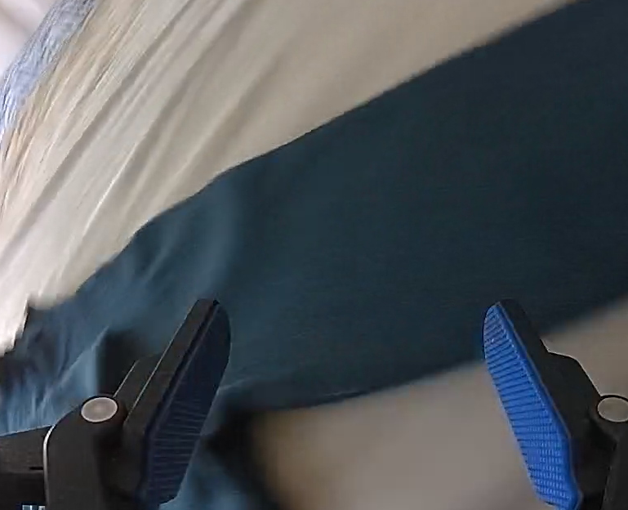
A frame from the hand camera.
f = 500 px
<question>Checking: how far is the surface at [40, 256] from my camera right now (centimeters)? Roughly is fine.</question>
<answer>57 centimeters</answer>
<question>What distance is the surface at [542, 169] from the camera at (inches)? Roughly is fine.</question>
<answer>6 inches</answer>
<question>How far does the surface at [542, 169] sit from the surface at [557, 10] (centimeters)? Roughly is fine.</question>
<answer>8 centimeters</answer>
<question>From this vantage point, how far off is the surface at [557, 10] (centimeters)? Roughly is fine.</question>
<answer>18 centimeters</answer>
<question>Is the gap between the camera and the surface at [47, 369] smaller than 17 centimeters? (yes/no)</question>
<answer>No</answer>
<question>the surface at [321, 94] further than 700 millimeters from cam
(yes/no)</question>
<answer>No</answer>
